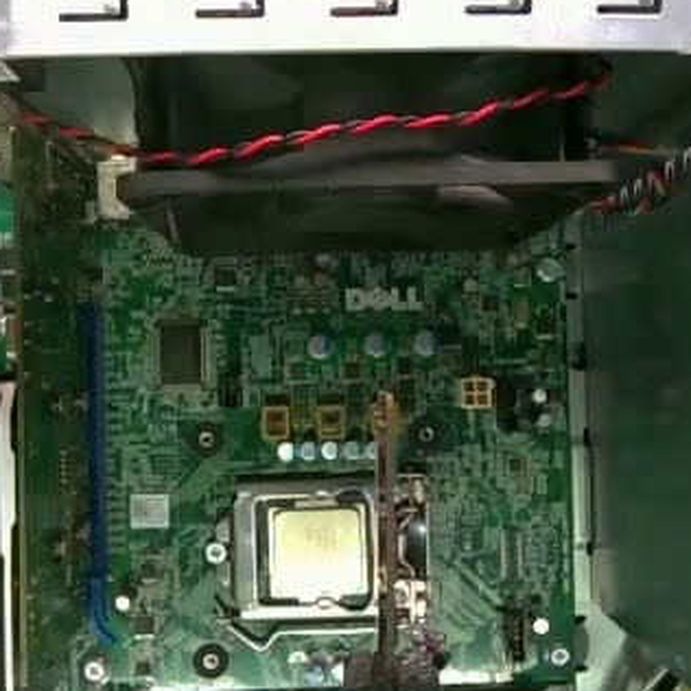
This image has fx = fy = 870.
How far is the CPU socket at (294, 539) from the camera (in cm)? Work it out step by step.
True size: about 4.8 cm
Edges: (294, 477), (294, 619)
Apparent size = 619 - 477 = 142 px
Distance = focal length * true size / apparent size = 870 * 4.8 / 142 = 29.4 cm
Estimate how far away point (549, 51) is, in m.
0.145
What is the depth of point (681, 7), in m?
0.143
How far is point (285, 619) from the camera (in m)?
0.293
